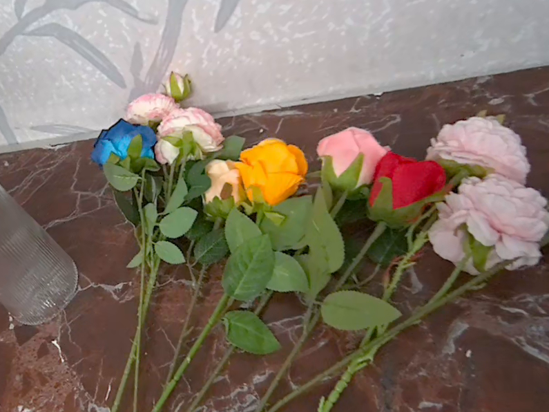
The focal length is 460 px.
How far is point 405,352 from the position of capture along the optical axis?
1.373 ft

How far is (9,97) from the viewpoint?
0.59 metres

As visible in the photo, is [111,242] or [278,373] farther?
[111,242]

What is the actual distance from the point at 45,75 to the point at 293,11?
31.1cm

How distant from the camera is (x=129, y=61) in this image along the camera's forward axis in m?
0.56

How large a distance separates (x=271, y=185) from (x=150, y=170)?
0.15 meters

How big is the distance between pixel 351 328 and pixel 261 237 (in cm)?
11.0

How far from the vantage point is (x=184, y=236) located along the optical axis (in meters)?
0.49

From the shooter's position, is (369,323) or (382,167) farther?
(382,167)

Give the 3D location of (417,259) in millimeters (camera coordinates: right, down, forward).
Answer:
(114, 45, 465)

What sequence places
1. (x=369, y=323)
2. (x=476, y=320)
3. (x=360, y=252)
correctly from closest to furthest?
(x=369, y=323) < (x=476, y=320) < (x=360, y=252)

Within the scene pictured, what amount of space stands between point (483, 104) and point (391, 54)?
0.10 m

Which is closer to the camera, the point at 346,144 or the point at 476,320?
the point at 476,320

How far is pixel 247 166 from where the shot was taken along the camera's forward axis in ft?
1.56

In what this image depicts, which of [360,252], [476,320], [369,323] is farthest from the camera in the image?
[360,252]

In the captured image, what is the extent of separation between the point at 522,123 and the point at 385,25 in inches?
6.06

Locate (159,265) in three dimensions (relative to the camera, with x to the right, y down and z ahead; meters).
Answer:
(-0.116, 0.058, 0.466)

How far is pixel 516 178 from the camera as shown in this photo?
0.45 m

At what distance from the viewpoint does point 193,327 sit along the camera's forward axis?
0.44m

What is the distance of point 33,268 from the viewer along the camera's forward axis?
0.41 metres

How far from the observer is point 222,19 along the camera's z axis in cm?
53.7

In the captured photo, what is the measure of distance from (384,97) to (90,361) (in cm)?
41.0

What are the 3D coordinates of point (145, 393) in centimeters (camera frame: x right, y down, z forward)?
(-11.4, 16.0, 40.3)
